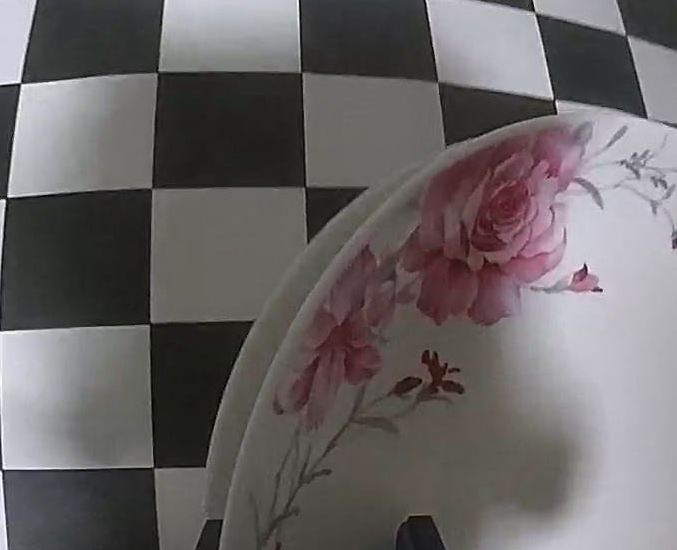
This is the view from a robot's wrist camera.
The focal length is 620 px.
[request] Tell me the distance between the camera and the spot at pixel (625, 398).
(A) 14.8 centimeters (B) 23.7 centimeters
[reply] (A)
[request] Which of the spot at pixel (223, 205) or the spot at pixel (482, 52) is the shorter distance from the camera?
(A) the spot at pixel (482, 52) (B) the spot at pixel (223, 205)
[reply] (B)
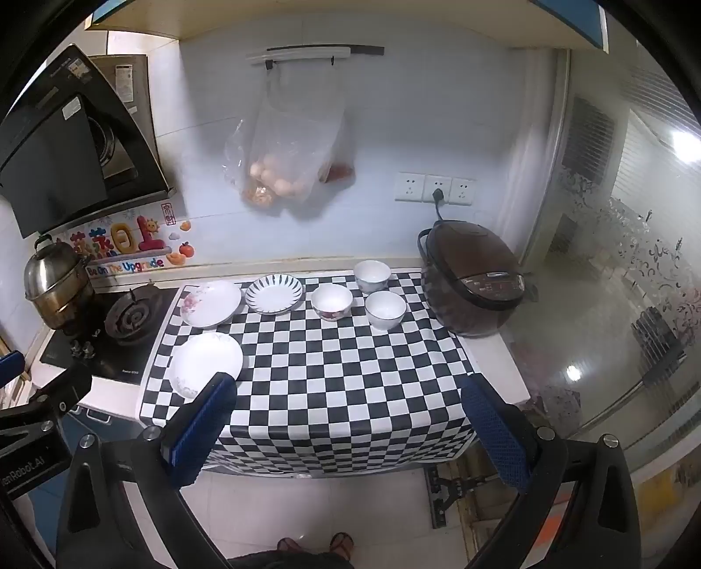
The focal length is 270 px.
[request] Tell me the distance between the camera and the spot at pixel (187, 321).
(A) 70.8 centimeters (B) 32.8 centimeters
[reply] (A)
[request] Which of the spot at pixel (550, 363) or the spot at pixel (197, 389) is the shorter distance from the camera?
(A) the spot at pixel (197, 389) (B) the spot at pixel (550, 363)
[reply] (A)
